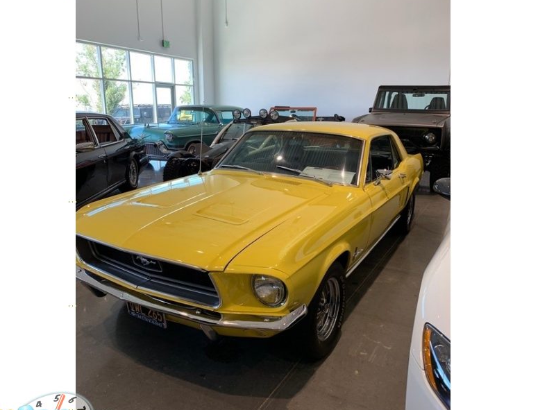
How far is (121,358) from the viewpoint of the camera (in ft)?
7.73

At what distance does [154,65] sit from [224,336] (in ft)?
44.4

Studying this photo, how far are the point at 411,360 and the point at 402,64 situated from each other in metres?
13.1

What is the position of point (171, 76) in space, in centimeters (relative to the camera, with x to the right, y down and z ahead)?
(-390, -491, 1460)

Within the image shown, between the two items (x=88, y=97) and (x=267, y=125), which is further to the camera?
(x=88, y=97)

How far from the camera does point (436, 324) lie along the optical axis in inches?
56.2

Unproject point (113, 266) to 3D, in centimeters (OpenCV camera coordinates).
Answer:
(-98, 37, 232)

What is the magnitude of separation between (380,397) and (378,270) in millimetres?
1626

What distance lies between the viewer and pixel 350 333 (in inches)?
105

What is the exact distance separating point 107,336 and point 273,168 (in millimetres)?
1789

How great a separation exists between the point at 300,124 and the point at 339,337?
1910 millimetres

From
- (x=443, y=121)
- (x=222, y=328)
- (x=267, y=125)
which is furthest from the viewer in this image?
(x=443, y=121)

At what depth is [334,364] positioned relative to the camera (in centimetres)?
235

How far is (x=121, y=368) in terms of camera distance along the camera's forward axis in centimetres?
227

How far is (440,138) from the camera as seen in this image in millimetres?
6456

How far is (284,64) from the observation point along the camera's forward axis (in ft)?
48.5

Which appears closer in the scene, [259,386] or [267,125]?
[259,386]

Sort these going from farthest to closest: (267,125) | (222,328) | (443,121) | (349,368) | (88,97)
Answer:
(88,97) → (443,121) → (267,125) → (349,368) → (222,328)

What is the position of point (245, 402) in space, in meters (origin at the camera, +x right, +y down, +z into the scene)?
(-0.15, 1.05, 2.03)

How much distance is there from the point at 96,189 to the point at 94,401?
3.54 metres

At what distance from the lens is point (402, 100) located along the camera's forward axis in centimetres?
794

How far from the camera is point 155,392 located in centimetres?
209

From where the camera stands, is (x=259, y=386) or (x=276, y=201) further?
(x=276, y=201)
